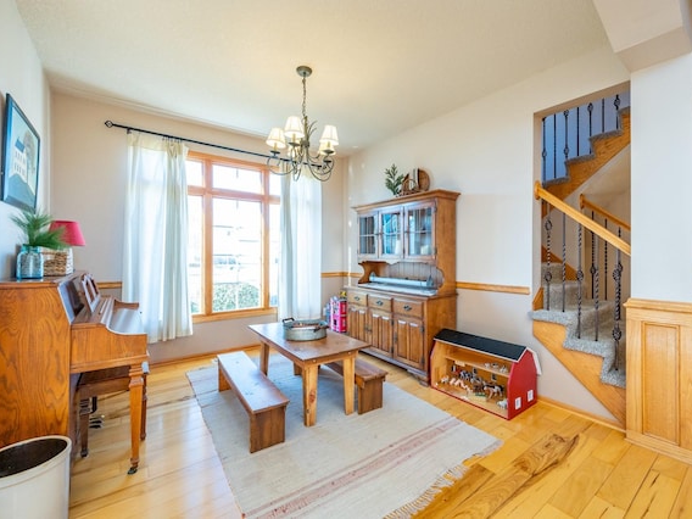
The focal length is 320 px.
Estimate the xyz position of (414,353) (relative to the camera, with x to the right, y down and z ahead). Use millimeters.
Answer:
(713, 968, 3215)

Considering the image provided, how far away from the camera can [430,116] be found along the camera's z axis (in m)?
3.63

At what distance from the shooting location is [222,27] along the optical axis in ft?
7.38

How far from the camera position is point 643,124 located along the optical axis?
2016 millimetres

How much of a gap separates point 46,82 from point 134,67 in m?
0.95

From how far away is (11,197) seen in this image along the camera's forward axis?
202cm

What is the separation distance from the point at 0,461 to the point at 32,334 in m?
0.56

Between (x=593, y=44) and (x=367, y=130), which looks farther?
(x=367, y=130)

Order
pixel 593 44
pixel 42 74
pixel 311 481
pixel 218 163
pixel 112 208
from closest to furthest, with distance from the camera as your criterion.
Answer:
pixel 311 481
pixel 593 44
pixel 42 74
pixel 112 208
pixel 218 163

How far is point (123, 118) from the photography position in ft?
11.7

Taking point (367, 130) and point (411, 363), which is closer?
point (411, 363)

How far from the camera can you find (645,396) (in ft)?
6.56

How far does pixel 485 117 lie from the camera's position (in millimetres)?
3140

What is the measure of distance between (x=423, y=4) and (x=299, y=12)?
0.80 metres

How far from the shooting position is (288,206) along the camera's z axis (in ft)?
14.5

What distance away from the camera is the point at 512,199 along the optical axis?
290 cm

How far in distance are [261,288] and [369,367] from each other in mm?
2284

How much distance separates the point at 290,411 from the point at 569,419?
2202mm

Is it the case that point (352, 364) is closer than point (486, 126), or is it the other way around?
point (352, 364)

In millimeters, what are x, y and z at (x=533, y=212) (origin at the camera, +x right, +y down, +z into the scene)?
(1670, -417, 2752)

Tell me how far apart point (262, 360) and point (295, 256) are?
170 cm

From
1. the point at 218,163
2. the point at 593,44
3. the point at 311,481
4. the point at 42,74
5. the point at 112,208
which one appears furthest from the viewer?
the point at 218,163

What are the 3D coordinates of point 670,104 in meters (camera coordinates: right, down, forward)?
(2.05, -0.98, 1.92)
